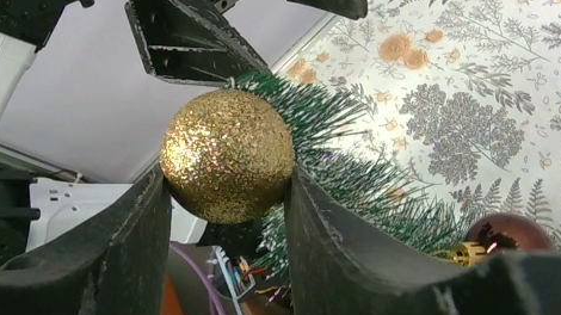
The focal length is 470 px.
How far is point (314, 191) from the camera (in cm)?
11.4
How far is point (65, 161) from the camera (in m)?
0.871
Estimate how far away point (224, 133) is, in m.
0.119
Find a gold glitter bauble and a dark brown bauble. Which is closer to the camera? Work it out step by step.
Gold glitter bauble: pixel (227, 159), depth ≈ 11.8 cm
Dark brown bauble: pixel (497, 230), depth ≈ 20.8 cm
Comparison: 11.8 < 20.8
Answer: gold glitter bauble
